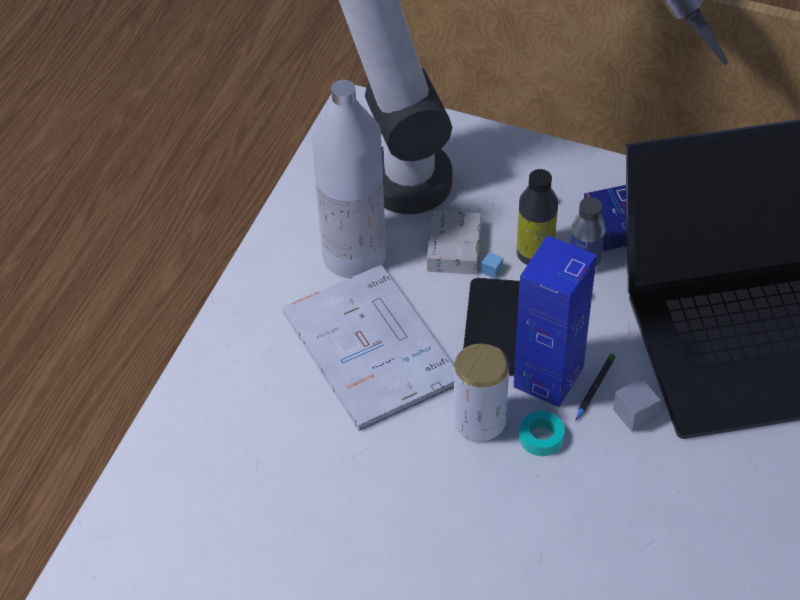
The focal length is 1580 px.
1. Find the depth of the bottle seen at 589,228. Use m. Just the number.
2.08
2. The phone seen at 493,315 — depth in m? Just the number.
2.10
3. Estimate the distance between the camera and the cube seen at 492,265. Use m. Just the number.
2.13
